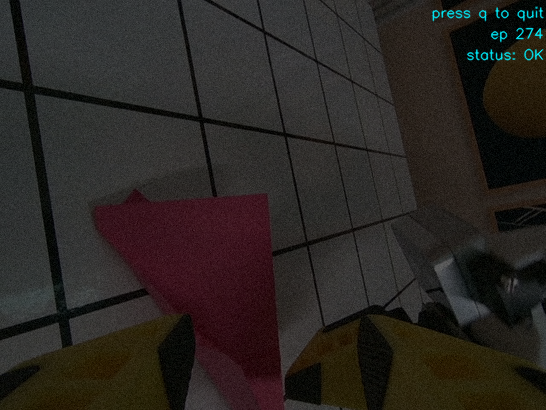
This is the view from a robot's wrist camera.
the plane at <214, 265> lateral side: left
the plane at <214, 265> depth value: 19.8cm
